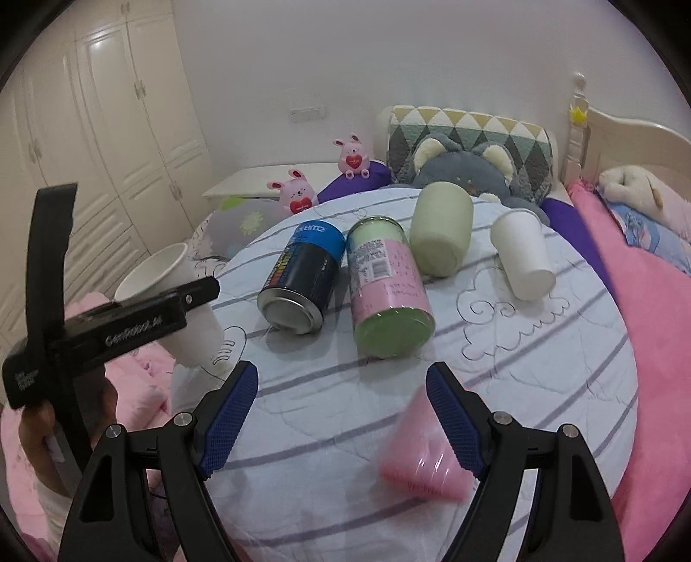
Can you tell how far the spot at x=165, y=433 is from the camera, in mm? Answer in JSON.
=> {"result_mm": 63}
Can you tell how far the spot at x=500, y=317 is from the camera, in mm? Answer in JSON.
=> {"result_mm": 235}
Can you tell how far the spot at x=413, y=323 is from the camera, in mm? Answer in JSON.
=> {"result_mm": 195}
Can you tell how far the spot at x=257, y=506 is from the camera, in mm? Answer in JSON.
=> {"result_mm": 146}
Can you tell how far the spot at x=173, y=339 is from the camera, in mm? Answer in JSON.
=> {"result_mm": 180}
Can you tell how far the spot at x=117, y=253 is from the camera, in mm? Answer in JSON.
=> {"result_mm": 1223}
